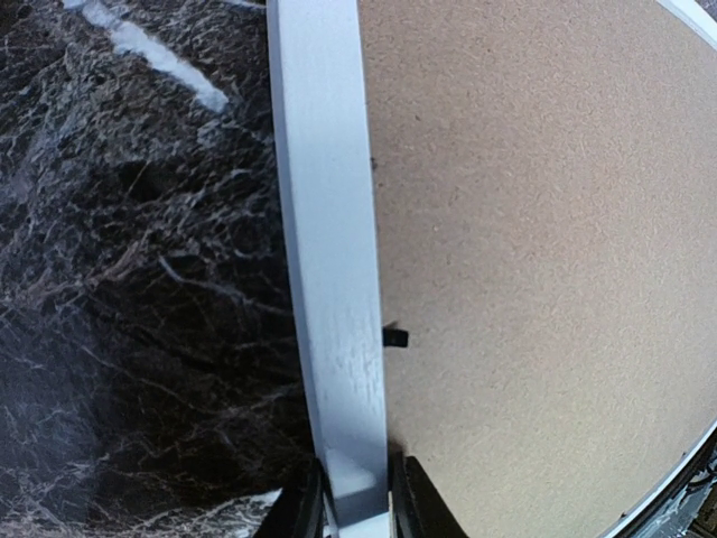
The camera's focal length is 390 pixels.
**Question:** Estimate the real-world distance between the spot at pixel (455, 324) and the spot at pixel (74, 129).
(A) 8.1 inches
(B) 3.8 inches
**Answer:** B

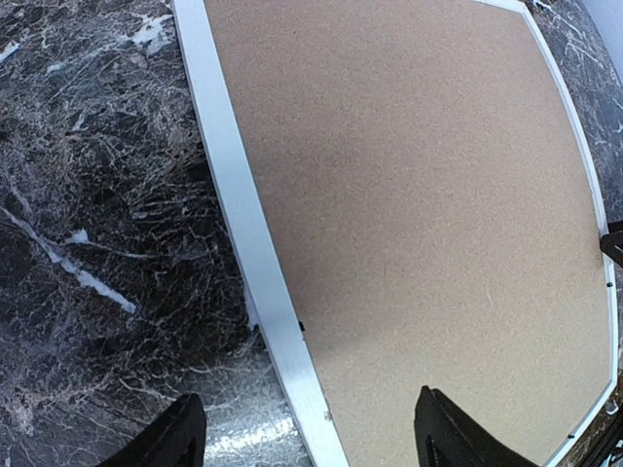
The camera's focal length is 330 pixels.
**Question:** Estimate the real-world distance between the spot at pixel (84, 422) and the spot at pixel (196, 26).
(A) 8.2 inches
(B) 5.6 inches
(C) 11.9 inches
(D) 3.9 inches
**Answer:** A

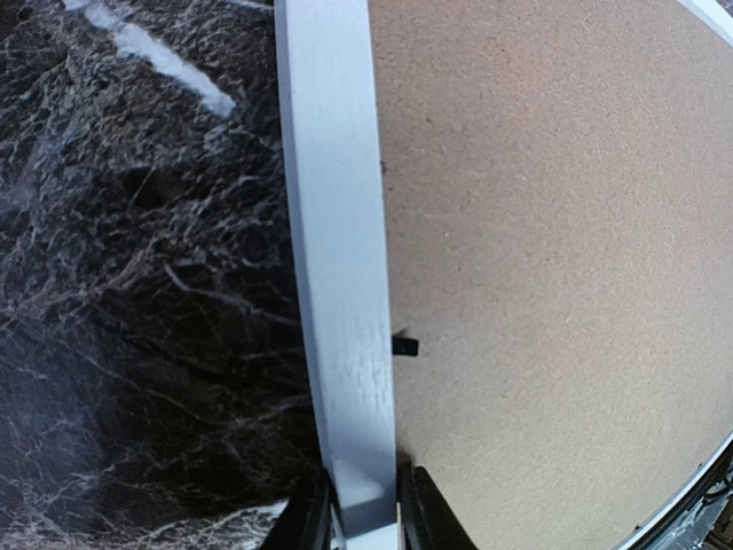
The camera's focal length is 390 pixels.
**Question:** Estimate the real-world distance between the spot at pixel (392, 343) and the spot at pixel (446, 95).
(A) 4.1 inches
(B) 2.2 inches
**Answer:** B

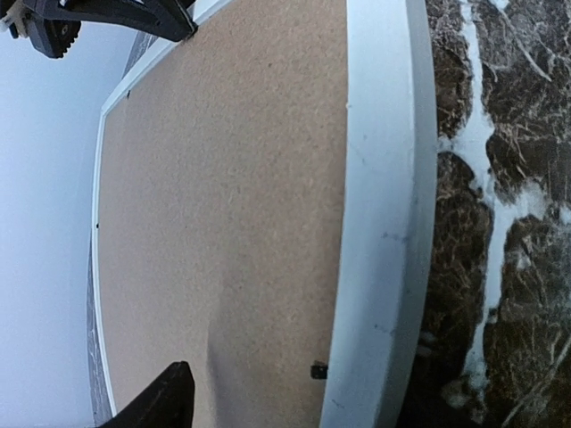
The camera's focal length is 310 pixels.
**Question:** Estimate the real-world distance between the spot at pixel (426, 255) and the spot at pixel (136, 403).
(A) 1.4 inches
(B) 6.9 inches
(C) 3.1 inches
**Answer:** C

